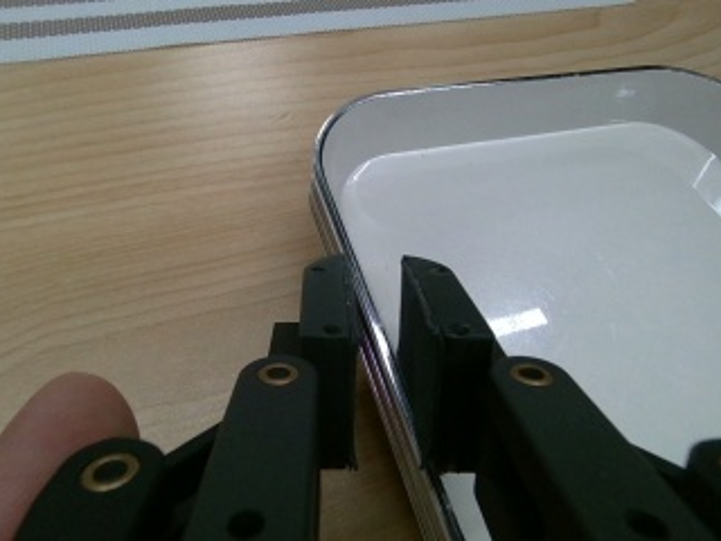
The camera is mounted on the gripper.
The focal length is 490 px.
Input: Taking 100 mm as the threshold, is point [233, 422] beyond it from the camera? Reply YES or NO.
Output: NO.
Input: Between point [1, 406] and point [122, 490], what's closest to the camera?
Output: Point [122, 490] is the nearer one.
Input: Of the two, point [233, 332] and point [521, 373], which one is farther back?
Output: That's point [233, 332].
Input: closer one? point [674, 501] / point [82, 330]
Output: That would be point [674, 501].
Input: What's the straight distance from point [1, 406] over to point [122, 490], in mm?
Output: Close to 79 mm.
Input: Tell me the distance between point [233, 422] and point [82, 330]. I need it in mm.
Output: 82 mm or so.
